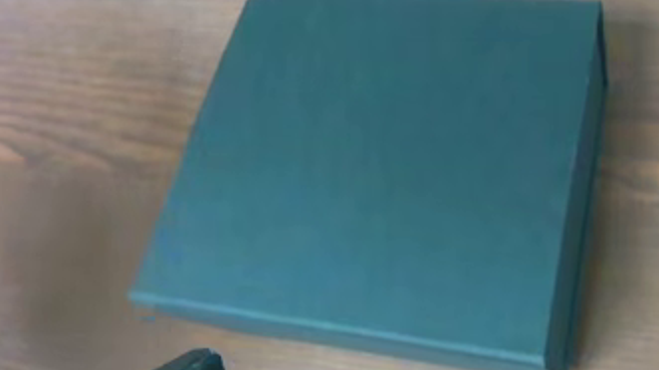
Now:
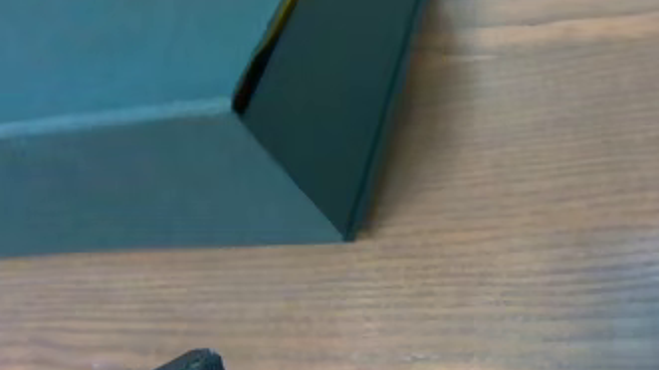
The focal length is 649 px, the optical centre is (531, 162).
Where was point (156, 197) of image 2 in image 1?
[425, 353]
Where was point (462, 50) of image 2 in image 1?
[647, 186]
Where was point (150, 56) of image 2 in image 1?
[450, 280]
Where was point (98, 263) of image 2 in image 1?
[340, 352]
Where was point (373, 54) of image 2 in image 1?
[584, 209]
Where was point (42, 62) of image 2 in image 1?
[344, 254]
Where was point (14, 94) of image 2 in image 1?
[330, 290]
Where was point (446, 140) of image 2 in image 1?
[639, 287]
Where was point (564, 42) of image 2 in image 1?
out of view
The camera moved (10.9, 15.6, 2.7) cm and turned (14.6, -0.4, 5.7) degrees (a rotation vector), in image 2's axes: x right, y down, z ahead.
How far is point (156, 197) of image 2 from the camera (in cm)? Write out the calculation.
In image 1: (425, 353)
Lens distortion: small
Without the rotation = (425, 353) rotated by (-14.6, 0.4, -5.7) degrees = (448, 563)
Shift in y = 563 - 197 = 366 px
Pixels from centre = 563 - 162 = 401 px
Depth = (focal length * move down - pixels from centre * move ahead) / shift = (649 * 15.6 - 401 * 2.7) / 366 = (10124.4 - 1082.7) / 366 = 9041.7 / 366 = 24.7 cm
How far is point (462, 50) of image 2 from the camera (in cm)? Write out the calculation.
In image 1: (647, 186)
Lens distortion: small
Without the rotation = (647, 186) rotated by (-14.6, 0.4, -5.7) degrees = (667, 344)
Shift in y = 344 - 50 = 294 px
Pixels from centre = 344 - 162 = 182 px
Depth = (focal length * move down - pixels from centre * move ahead) / shift = (649 * 15.6 - 182 * 2.7) / 294 = (10124.4 - 491.4) / 294 = 9633 / 294 = 32.8 cm
